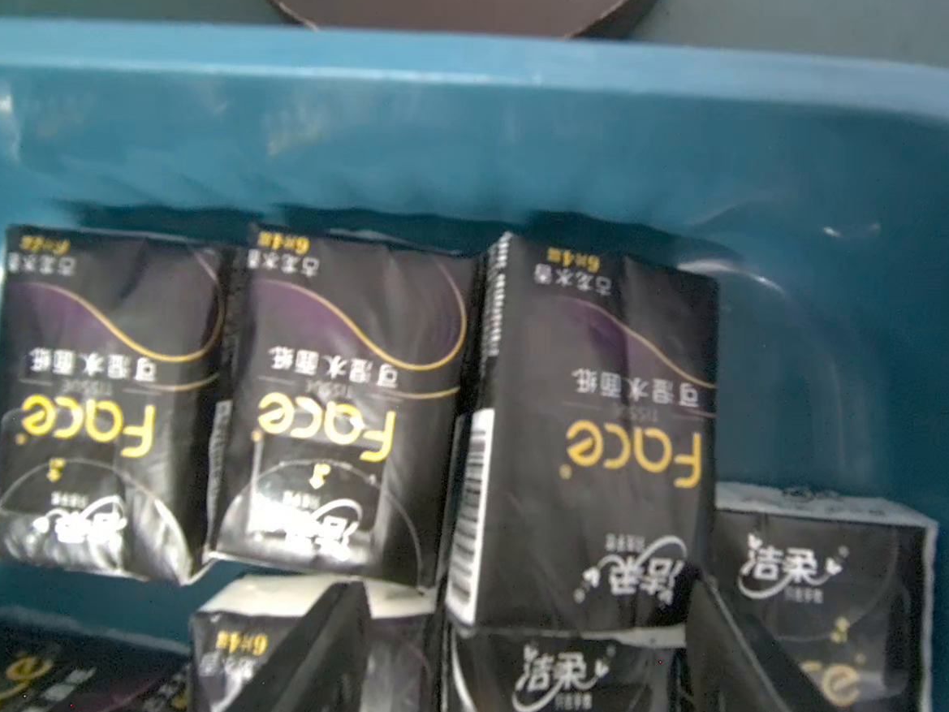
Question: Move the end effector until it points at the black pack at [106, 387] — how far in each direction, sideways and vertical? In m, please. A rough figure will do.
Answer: Move the gripper 0.07 meters left and 0.03 meters up.

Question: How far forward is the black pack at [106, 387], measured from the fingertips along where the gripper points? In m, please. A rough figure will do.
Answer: The black pack at [106, 387] is 0.02 meters ahead.

